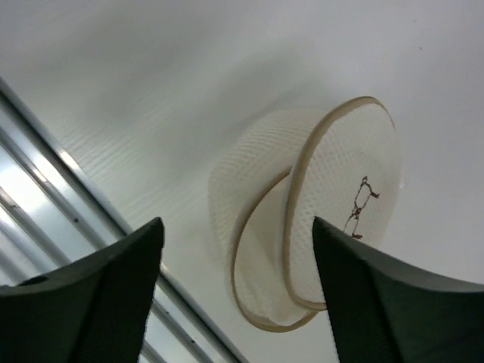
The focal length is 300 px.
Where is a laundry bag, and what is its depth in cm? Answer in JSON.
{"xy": [303, 164], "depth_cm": 17.4}
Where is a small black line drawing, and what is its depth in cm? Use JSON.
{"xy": [365, 185], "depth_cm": 22.0}
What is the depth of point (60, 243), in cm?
23.9
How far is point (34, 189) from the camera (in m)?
0.233
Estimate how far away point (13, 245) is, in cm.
23.1
